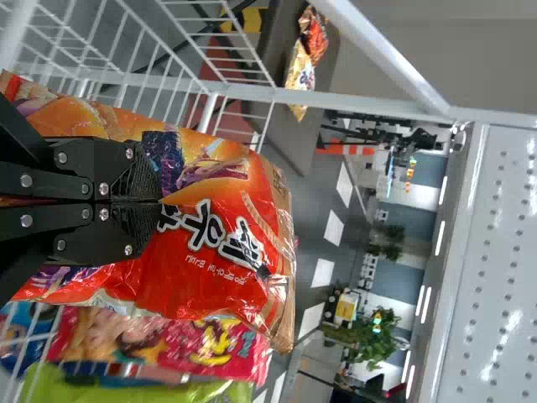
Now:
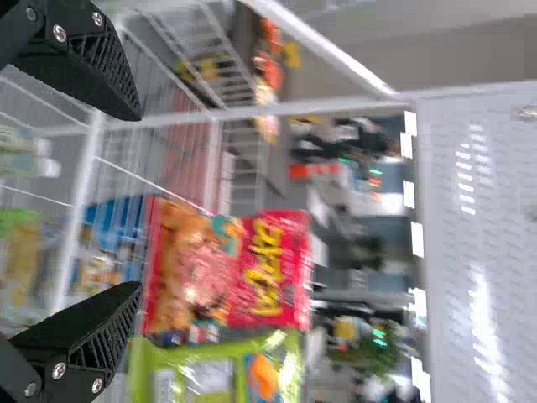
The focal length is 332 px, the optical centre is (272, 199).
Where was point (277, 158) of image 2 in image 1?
[305, 134]
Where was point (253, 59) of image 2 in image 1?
[299, 18]
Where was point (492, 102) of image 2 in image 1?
out of view
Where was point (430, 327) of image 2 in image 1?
out of view
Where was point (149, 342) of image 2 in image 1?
[56, 373]
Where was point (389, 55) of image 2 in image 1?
[461, 39]
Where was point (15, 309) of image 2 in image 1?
out of view
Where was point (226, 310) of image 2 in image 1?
[161, 351]
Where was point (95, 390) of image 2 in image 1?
on the gripper
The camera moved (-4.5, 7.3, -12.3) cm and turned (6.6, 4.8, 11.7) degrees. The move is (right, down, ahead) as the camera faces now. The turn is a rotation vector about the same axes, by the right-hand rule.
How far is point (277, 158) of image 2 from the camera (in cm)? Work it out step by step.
Same point in image 1: (305, 134)
Lens distortion: small
With the camera's turn undone = (305, 134) rotated by (-6.6, -4.8, -11.7) degrees = (267, 171)
Disparity in y = 171 - 158 = 13 px
Pixels from centre = 171 - 199 = -28 px
Depth = (focal length × move down - pixels from centre × move ahead) / disparity = (332 × 7.3 - (-28) × (-12.3)) / 13 = (2423.6 - 344.4) / 13 = 2079.2 / 13 = 159.9 cm
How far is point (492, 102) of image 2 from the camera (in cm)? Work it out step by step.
Same point in image 1: out of view, so can't triangulate
Estimated depth ≈ 47.0 cm
